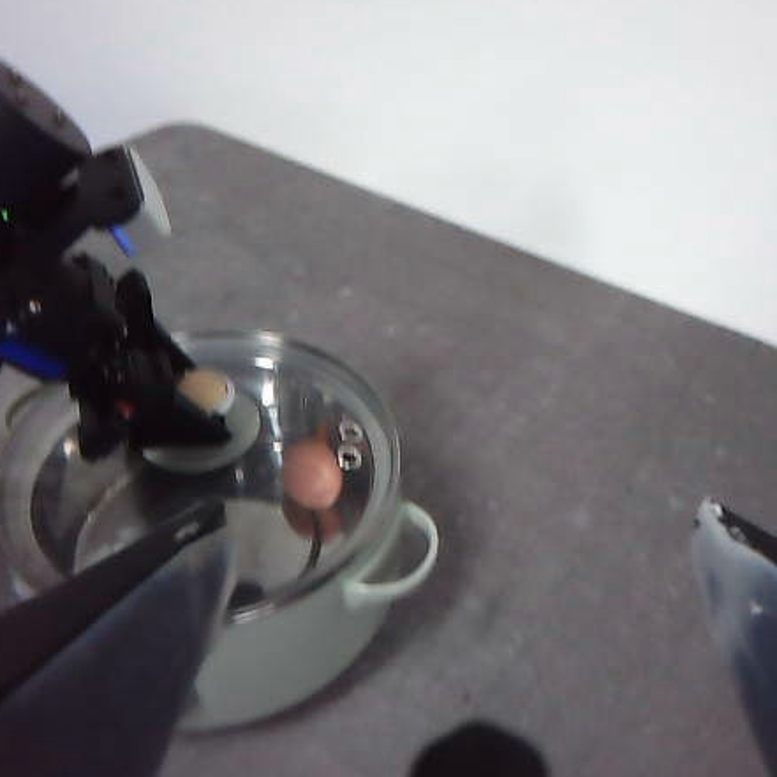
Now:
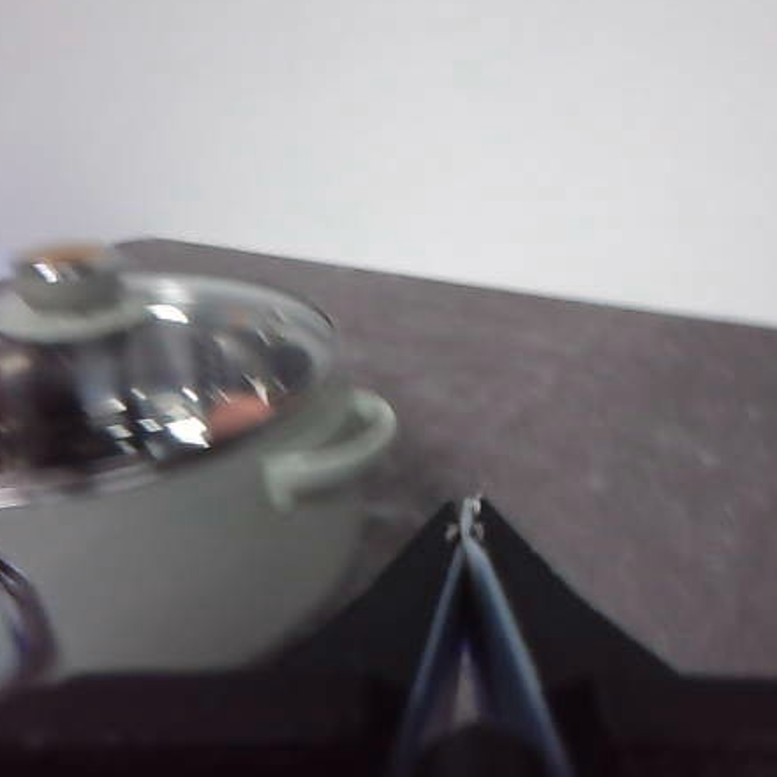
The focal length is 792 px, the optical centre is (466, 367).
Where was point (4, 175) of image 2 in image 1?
[41, 29]
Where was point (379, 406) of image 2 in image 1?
[425, 519]
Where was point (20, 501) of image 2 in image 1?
hidden
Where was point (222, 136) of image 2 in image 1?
[271, 48]
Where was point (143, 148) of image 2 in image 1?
[188, 39]
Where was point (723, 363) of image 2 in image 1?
[707, 386]
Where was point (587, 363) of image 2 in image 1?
[591, 370]
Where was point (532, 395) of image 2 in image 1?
[540, 404]
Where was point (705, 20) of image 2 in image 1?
[761, 70]
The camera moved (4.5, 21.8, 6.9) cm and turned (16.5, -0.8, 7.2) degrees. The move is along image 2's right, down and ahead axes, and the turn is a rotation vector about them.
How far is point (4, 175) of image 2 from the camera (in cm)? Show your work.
In image 1: (41, 29)
Lens distortion: small
Without the rotation = (41, 29) rotated by (-16.5, 0.8, -7.2) degrees = (60, 326)
Shift in y = 326 - 175 = 151 px
Pixels from centre = 326 - 367 = -41 px
Depth = (focal length * move down - pixels from centre * move ahead) / shift = (792 * 21.8 - (-41) * 6.9) / 151 = (17265.6 - (-282.9)) / 151 = 17548.5 / 151 = 116.2 cm
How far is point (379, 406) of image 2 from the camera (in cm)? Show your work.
In image 1: (425, 519)
Lens distortion: small
Without the rotation = (425, 519) rotated by (-16.5, 0.8, -7.2) degrees = (469, 780)
Shift in y = 780 - 406 = 374 px
Pixels from centre = 780 - 367 = 413 px
Depth = (focal length * move down - pixels from centre * move ahead) / shift = (792 * 21.8 - 413 * 6.9) / 374 = (17265.6 - 2849.7) / 374 = 14415.9 / 374 = 38.5 cm
